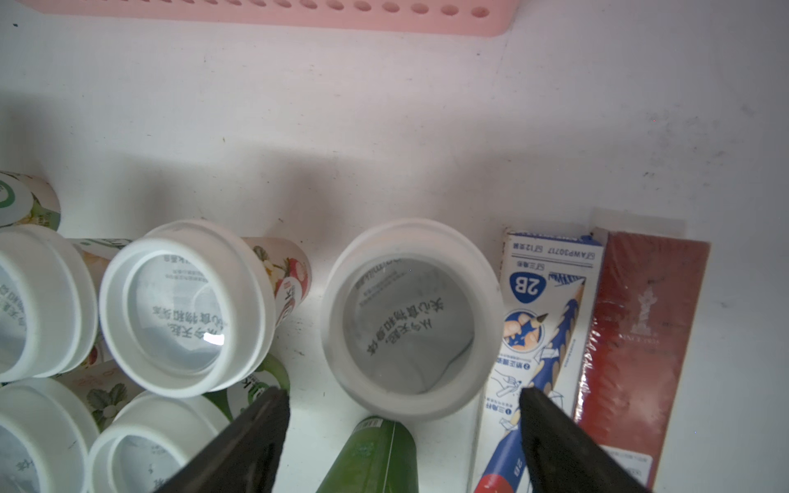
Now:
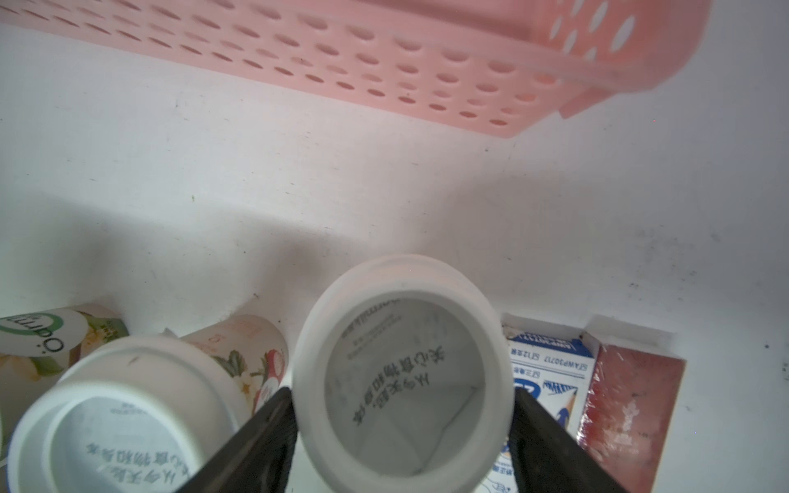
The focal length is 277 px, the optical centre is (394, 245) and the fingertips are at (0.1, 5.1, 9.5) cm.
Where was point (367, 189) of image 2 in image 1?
[367, 110]
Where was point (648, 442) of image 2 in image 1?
[670, 332]
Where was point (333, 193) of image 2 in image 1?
[337, 118]
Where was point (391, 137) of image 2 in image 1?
[385, 56]
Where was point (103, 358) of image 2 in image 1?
[158, 230]
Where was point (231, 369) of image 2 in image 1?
[256, 253]
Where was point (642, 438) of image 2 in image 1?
[662, 327]
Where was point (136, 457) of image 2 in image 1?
[186, 315]
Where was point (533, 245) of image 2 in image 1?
[532, 144]
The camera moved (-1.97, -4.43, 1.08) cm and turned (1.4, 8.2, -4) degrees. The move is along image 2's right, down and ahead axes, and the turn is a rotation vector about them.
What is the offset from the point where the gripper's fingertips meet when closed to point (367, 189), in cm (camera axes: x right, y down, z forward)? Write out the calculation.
Match in image 1: (367, 110)
Lens distortion: small, but non-square pixels can throw off triangulation
Depth ≈ 15.3 cm
Right of the camera ≈ -1.5 cm
Down from the camera ≈ -2.9 cm
Offset = (right, down, depth) - fingertips = (-1.5, -2.9, 15.3) - (0.1, 5.1, 9.5) = (-1.6, -8.0, 5.8) cm
Is that point where the fingertips would close? no
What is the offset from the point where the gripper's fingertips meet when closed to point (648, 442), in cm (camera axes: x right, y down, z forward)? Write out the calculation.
Match in image 1: (670, 332)
Lens distortion: small
Corrected for the turn = (670, 332) rotated by (-1.4, -8.2, 4) degrees = (596, 345)
Parallax in y = 345 - 442 = -97 px
Pixels from centre = 345 - 245 = 100 px
Depth = (focal length × move down - pixels from centre × move ahead) / parallax = (277 × (-4.43) - 100 × 1.08) / (-97) = (-1227.11 - 108) / (-97) = -1335.11 / (-97) = 13.8 cm
Right of the camera ≈ 12.7 cm
Down from the camera ≈ 9.2 cm
Offset = (right, down, depth) - fingertips = (12.7, 9.2, 13.8) - (0.1, 5.1, 9.5) = (12.6, 4.1, 4.3) cm
Is that point where the fingertips would close? no
